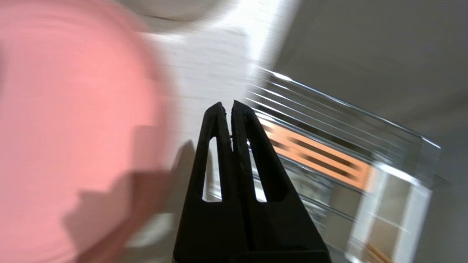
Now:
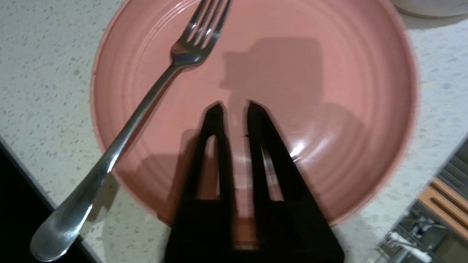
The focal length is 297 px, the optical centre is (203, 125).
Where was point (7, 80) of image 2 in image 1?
out of view
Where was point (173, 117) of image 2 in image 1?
out of view
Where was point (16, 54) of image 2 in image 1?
out of view
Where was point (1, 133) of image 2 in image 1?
out of view
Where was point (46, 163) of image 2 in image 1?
out of view
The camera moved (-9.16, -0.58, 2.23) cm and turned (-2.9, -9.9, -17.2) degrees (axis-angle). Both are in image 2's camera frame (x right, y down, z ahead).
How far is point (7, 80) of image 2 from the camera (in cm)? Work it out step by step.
In image 1: out of view, so can't triangulate
Estimated depth ~ 22.7 cm
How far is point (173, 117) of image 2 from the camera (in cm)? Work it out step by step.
In image 1: out of view, so can't triangulate
Estimated depth ~ 19.8 cm
